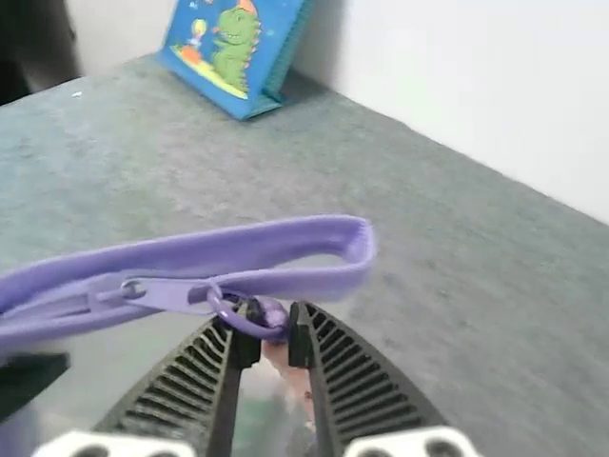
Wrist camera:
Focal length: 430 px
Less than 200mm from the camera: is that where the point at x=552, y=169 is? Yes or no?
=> No
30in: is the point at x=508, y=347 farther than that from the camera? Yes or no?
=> No
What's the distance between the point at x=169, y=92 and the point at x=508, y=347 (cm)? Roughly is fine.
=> 48cm
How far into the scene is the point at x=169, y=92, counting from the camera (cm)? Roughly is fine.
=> 57cm
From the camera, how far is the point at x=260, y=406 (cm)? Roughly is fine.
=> 31cm
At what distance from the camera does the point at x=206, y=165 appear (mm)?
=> 481mm
